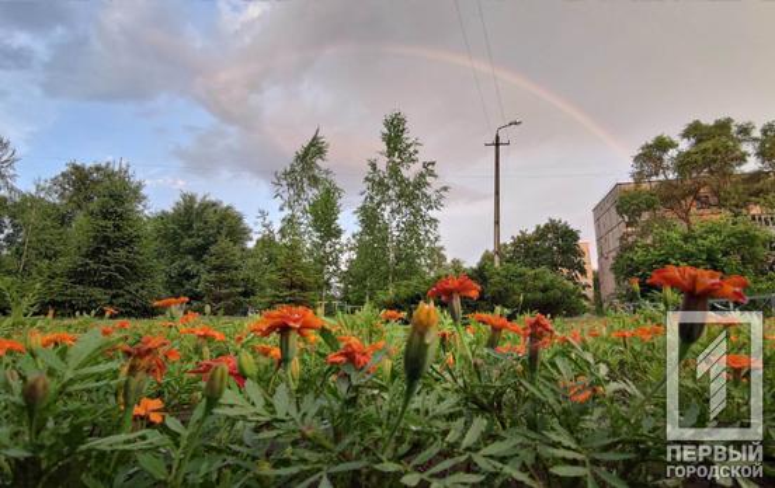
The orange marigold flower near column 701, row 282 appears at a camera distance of 274 mm.
